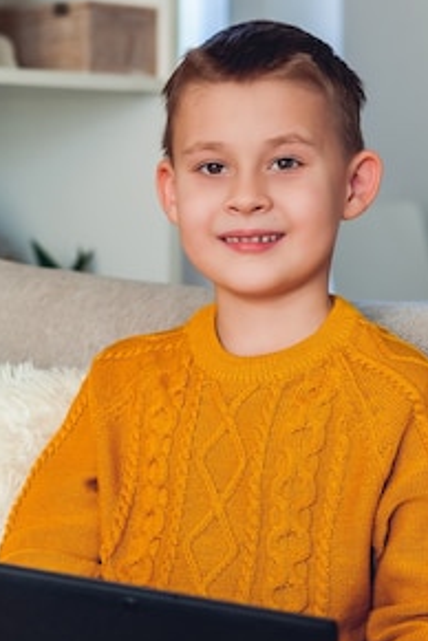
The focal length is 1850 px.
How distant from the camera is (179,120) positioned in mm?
1370

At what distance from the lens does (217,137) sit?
134 cm

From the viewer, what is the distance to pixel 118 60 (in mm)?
2384

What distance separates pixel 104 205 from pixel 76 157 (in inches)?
3.2

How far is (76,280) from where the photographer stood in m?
1.66

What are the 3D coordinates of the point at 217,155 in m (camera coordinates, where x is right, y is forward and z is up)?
(0.00, 1.35, 0.12)

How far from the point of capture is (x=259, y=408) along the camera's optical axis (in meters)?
1.33

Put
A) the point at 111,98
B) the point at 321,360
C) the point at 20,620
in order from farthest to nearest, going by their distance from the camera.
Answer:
the point at 111,98 → the point at 321,360 → the point at 20,620

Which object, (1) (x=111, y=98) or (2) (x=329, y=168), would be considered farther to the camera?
(1) (x=111, y=98)

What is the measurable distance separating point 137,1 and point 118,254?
0.34m

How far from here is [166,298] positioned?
5.19ft

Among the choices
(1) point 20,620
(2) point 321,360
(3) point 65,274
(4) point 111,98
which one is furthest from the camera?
(4) point 111,98

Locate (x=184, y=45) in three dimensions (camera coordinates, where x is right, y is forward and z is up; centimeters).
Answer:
(-5, 324, 48)

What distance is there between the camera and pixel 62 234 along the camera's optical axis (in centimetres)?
255

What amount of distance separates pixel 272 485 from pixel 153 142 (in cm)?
120

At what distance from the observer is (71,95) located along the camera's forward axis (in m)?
2.51

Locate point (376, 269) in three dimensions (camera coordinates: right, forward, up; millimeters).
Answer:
(300, 3429, 94)

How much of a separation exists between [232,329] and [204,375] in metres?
0.04

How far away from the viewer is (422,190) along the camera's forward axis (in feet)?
12.0

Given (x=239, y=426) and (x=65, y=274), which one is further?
(x=65, y=274)

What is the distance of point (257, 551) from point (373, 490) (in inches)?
3.7

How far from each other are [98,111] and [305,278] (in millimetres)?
1190
